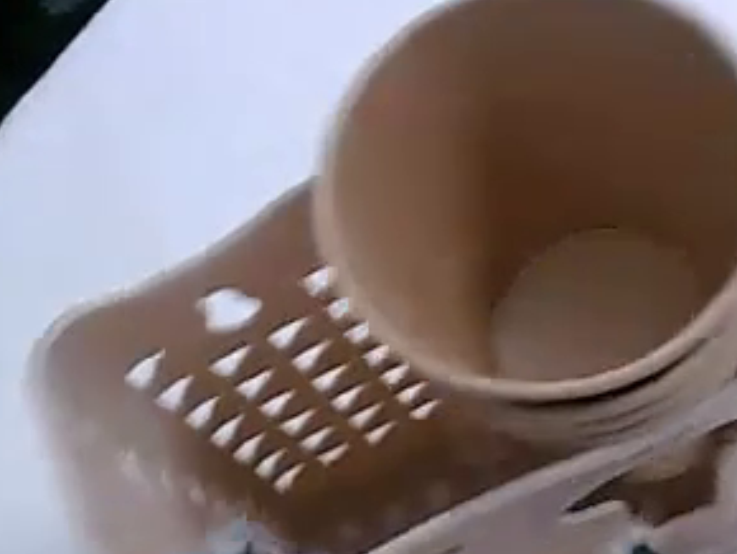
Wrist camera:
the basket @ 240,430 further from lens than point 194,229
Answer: no
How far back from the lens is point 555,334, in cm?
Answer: 24.3 cm
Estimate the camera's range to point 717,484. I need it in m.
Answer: 0.262 m
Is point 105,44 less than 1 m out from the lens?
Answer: yes
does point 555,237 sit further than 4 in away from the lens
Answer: yes
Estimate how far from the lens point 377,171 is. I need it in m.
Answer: 0.209 m
